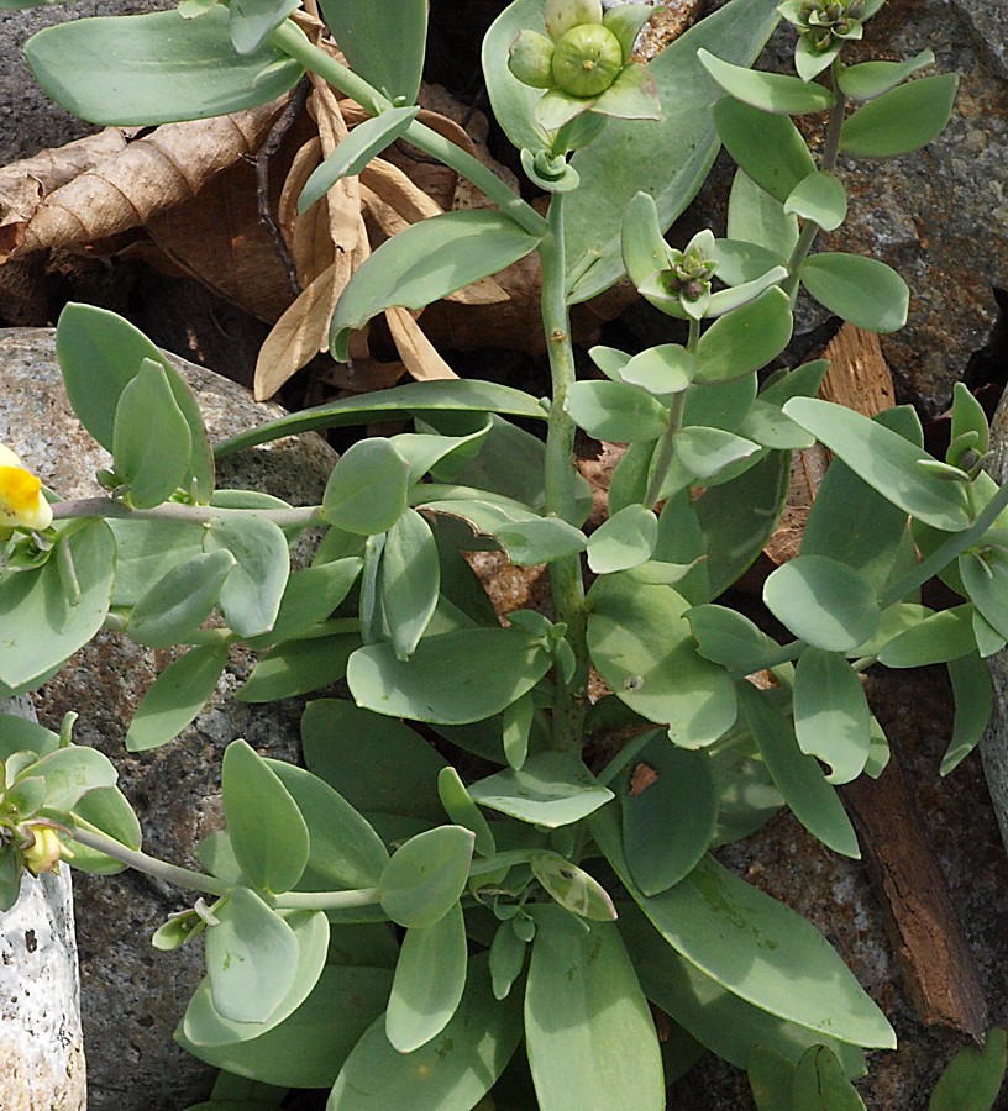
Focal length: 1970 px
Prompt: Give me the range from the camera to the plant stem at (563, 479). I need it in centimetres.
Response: 23.1 centimetres.

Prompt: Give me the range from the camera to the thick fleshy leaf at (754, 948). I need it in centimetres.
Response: 22.4 centimetres.

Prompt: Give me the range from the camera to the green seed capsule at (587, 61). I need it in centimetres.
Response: 20.1 centimetres.

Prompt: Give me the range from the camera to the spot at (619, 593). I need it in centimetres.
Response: 23.1 centimetres.

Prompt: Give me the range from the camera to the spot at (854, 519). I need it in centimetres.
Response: 22.9 centimetres.

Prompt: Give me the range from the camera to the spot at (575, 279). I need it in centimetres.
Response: 23.7 centimetres.

